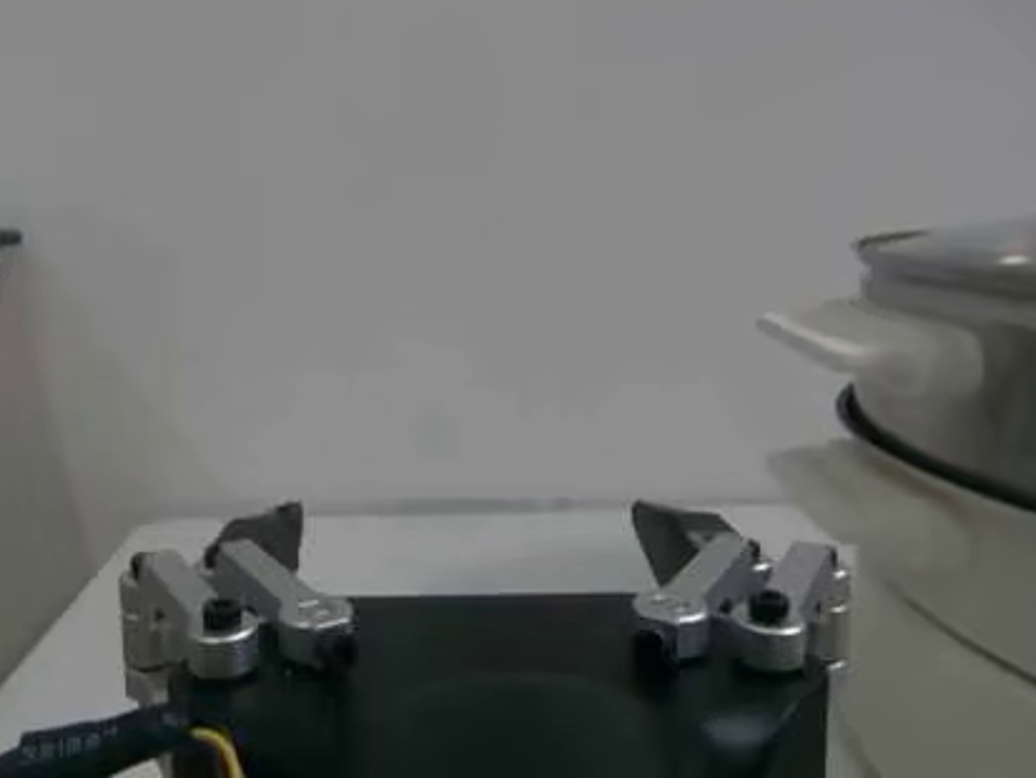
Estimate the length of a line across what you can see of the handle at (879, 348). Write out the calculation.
Physical size ≈ 8.3 cm
Endpoints: (762, 316), (982, 376)
Apparent size = sqrt((982 - 762)^2 + (376 - 316)^2) = 228 px
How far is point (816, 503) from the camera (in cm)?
30.8
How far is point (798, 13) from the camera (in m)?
0.576
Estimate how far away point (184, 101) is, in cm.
60.0
